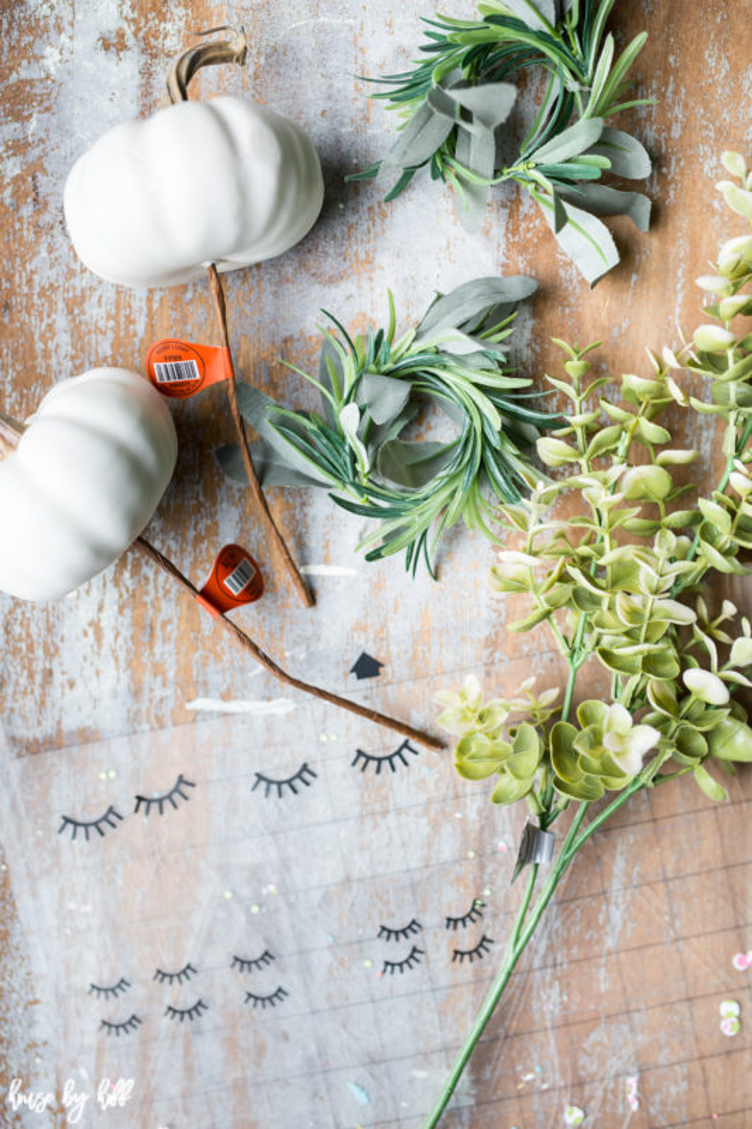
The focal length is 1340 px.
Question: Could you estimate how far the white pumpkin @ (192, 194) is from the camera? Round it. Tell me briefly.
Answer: Roughly 0.49 m from the viewpoint.

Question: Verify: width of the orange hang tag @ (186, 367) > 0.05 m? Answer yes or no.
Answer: no

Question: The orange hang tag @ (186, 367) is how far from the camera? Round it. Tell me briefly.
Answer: About 0.53 m.

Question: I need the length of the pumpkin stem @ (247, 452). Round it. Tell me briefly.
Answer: That's around 0.14 m.

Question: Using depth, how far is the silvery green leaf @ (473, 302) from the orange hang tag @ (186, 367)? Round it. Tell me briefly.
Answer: Just about 0.12 m.

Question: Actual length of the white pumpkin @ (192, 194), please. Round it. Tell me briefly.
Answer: 0.10 m end to end.

